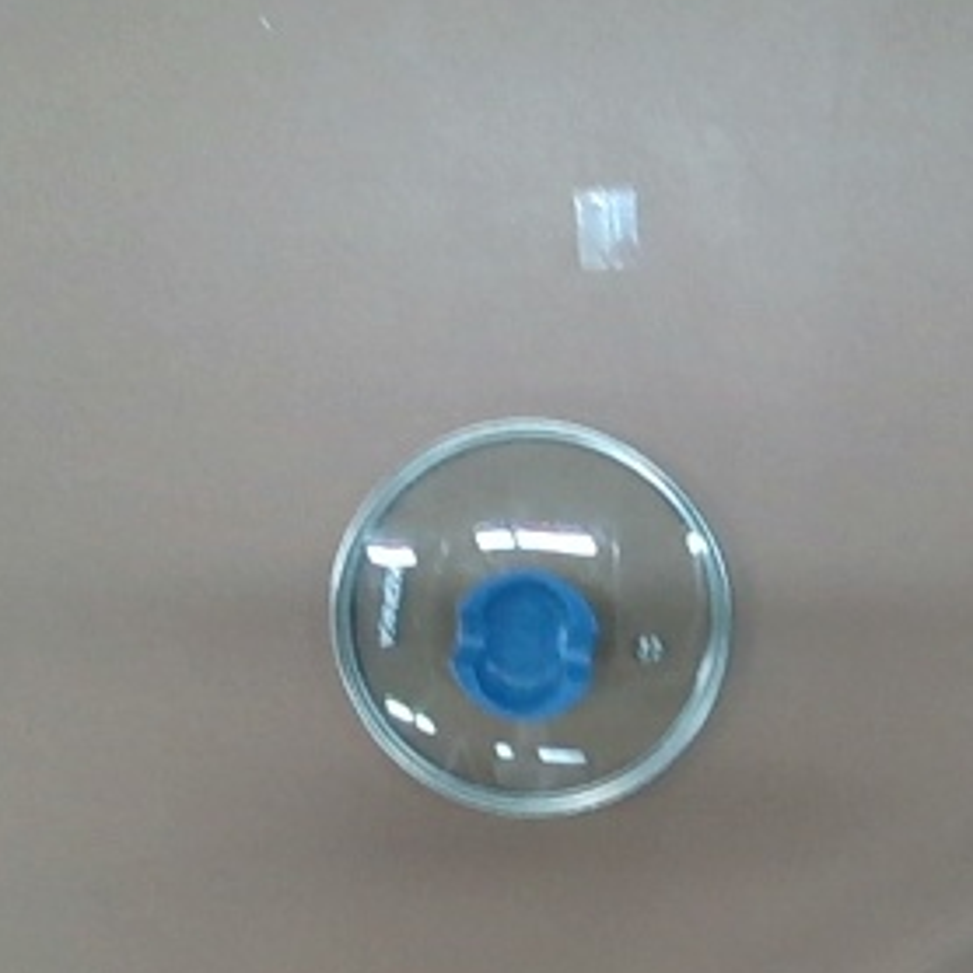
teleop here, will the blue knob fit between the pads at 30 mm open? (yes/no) No
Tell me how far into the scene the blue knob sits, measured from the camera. 533 mm
